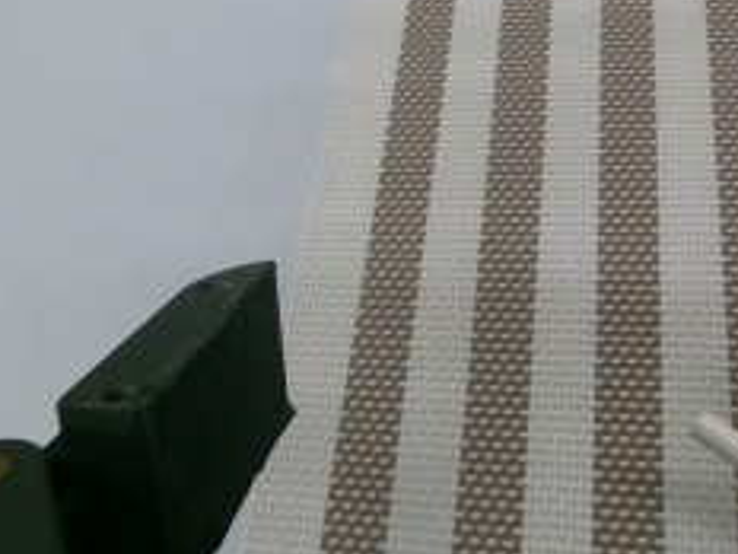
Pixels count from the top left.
Distance between the mat at (640, 195) and the spot at (481, 68) please
In mm, please. Number only.
47
Tell me the distance between the camera and the spot at (380, 316). In mm, please. Number only.
134
Estimate, in the real 3D scene, the distance from the spot at (437, 195) to the spot at (380, 316). In mm, please. Number only.
28
